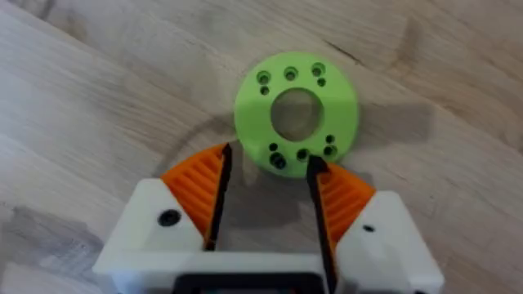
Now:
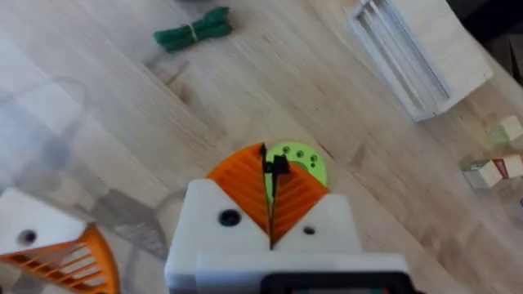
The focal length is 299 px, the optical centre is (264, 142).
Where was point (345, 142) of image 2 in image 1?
[377, 27]
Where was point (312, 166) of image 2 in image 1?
[321, 84]
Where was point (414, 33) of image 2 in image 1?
out of view
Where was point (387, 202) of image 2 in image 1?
[479, 114]
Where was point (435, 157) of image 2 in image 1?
out of view
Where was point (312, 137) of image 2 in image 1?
[313, 35]
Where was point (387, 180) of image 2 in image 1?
[472, 75]
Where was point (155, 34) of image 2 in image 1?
out of view
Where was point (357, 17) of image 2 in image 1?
out of view
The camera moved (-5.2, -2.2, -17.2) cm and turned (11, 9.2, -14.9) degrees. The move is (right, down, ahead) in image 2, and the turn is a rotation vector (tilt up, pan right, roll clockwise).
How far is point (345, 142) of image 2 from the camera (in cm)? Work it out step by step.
In image 1: (377, 27)
Lens distortion: small
With the camera's turn undone = (377, 27) rotated by (-11, -9.2, 14.9) degrees = (338, 116)
Shift in y = 116 - 142 = -26 px
Pixels from centre = 116 - 142 = -26 px
Depth = (focal length * move down - pixels from centre * move ahead) / shift = (299 * (-2.2) - (-26) * (-17.2)) / (-26) = (-657.8 - 447.2) / (-26) = -1105 / (-26) = 42.5 cm
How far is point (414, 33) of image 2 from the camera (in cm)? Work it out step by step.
In image 1: out of view, so can't triangulate
Depth by eye ≈ 40.1 cm
